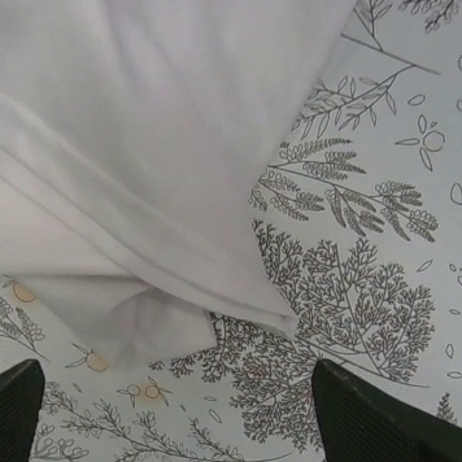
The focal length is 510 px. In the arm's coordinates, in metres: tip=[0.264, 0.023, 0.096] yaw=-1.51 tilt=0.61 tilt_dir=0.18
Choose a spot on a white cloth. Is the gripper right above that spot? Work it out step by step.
White cloth: pixel (95, 129)
Going straight down, the gripper lands at: (193, 303)
Offset right in the picture ~ -0.037 m
Offset up in the picture ~ 0.070 m
Picture right, in the arm's axes = (cos(yaw), sin(yaw)) = (cos(-1.51), sin(-1.51)) = (0.061, -0.998)
Picture up, in the arm's axes = (-sin(yaw), cos(yaw)) = (0.998, 0.061)
Move = offset right * picture right + offset up * picture up = -0.037 * (0.061, -0.998) + 0.070 * (0.998, 0.061) = (0.068, 0.041) m
New position = tip + move = (0.264, 0.023) + (0.068, 0.041) = (0.332, 0.064) m
Distance to move = sqrt(0.068**2 + 0.041**2) = 0.079 m
Lined up (within 0.02 m)? 0.079 >= 0.02, so no
